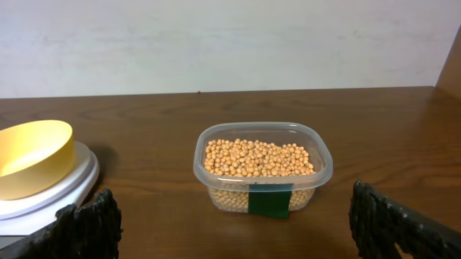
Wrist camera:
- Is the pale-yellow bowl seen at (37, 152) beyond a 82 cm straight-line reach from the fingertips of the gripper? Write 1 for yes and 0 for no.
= 0
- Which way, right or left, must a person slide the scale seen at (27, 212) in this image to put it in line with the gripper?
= right
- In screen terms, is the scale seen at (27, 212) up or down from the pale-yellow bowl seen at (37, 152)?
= down
